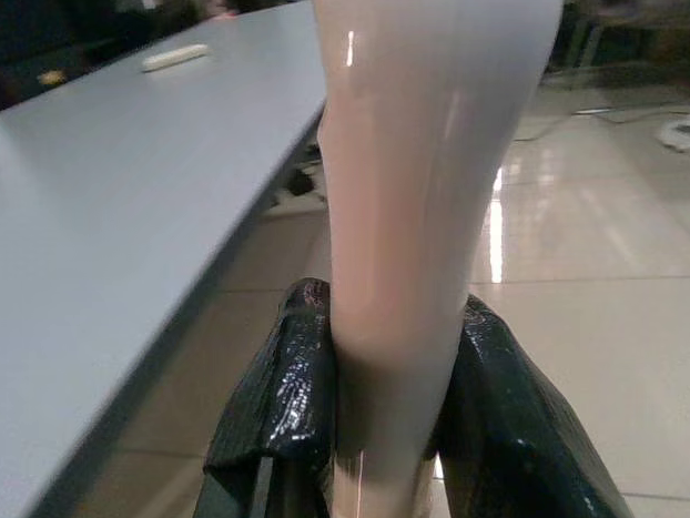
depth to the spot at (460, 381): 64 mm.
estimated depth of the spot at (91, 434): 162 mm.
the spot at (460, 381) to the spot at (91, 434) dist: 153 mm.
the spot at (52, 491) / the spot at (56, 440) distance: 16 mm.
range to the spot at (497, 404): 57 mm.
